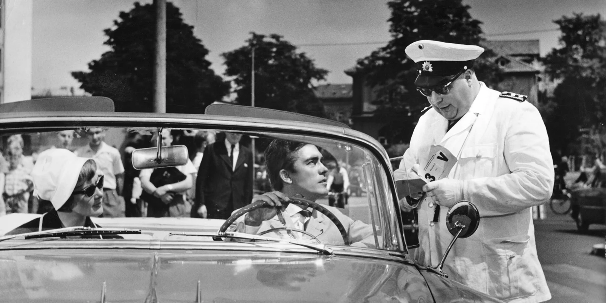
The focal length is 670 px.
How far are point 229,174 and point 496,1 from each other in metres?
2.39

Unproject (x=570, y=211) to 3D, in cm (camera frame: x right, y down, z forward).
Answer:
(168, 37, 424)

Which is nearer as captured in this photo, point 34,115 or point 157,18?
point 34,115

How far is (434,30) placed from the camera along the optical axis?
4496 millimetres

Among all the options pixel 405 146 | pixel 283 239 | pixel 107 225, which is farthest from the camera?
pixel 405 146

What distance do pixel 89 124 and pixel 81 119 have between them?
0.03 metres

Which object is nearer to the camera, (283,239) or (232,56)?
(283,239)

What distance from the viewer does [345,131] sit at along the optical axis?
102 inches

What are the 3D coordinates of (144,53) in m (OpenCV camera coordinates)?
(-1.09, -0.67, 4.62)

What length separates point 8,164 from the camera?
261 cm

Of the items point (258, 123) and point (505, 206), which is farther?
point (505, 206)

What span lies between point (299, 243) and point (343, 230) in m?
0.29

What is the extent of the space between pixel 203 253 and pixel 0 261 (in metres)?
0.63

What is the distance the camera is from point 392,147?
4.36 metres

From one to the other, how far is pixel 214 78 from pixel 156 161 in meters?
2.31

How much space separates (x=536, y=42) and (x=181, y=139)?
2661 millimetres

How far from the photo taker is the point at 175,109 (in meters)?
4.56

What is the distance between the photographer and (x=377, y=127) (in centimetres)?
464

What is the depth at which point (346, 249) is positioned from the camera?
241 centimetres

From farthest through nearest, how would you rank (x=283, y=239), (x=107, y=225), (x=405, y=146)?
1. (x=405, y=146)
2. (x=107, y=225)
3. (x=283, y=239)

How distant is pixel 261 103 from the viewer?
472cm

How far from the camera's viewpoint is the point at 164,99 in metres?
4.50

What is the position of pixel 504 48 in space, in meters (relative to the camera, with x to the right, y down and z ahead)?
(1.30, -0.66, 4.35)
